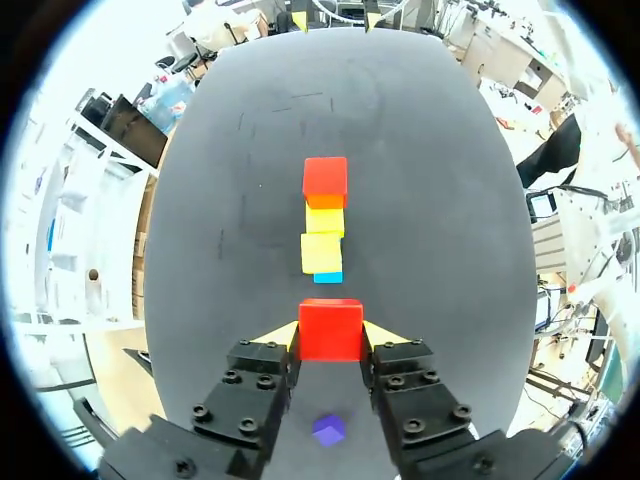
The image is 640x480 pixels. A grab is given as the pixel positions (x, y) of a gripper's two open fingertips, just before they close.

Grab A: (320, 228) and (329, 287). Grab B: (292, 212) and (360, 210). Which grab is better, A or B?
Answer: B

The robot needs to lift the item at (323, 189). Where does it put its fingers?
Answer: [[288, 214], [362, 220]]

